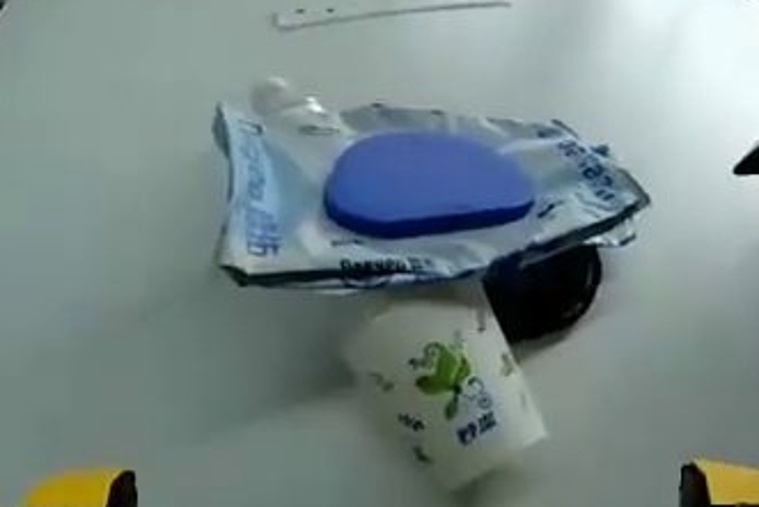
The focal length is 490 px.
**Question:** Would you say the white paper cup at (x=432, y=363) is wider than 12 cm? (yes/no)
**Answer:** No

